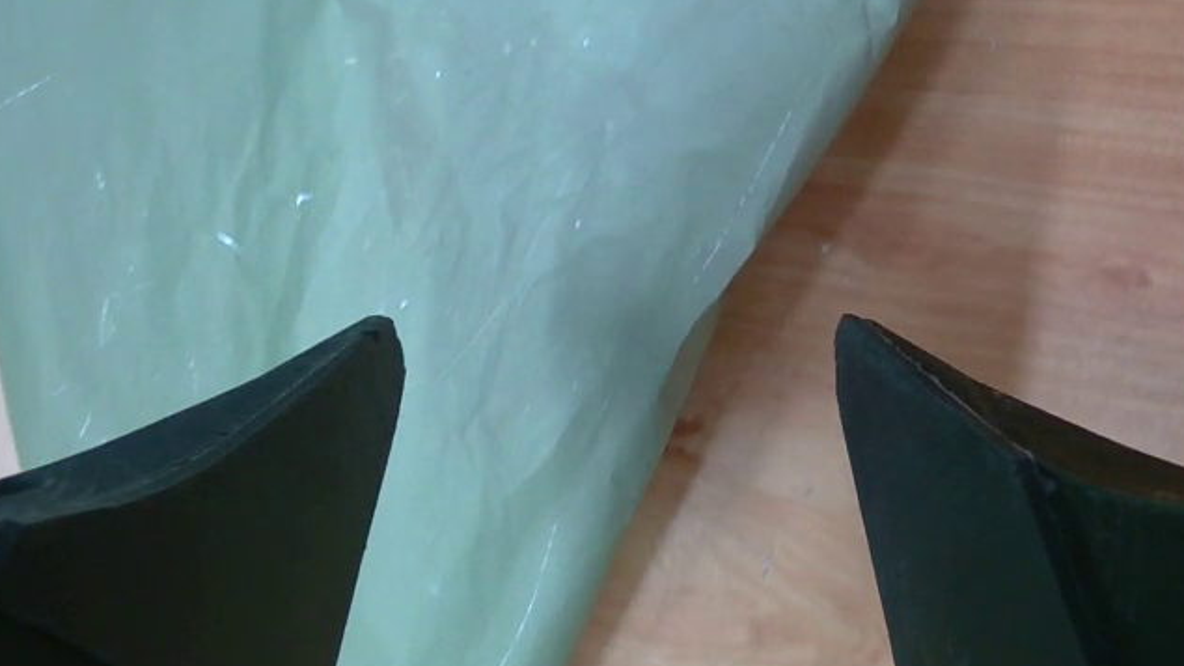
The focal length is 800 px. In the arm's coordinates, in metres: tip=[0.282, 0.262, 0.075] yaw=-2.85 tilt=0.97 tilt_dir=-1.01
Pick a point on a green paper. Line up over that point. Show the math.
Green paper: at (416, 60)
Going straight down, the gripper lands at: (636, 330)
Gap right in the image ≈ -0.052 m
Gap up in the image ≈ 0.063 m
Image right, in the arm's axes = (cos(yaw), sin(yaw)) = (cos(-2.85), sin(-2.85)) = (-0.958, -0.287)
Image up, in the arm's axes = (-sin(yaw), cos(yaw)) = (0.287, -0.958)
Move = gap right × image right + gap up × image up = -0.052 × (-0.958, -0.287) + 0.063 × (0.287, -0.958) = (0.068, -0.045) m
Goal = tip + move = (0.282, 0.262) + (0.068, -0.045) = (0.350, 0.217) m
Distance to move = √(0.068² + (-0.045)²) = 0.082 m
Lined up to begin with (within 0.02 m)? 0.082 ≥ 0.02, so no
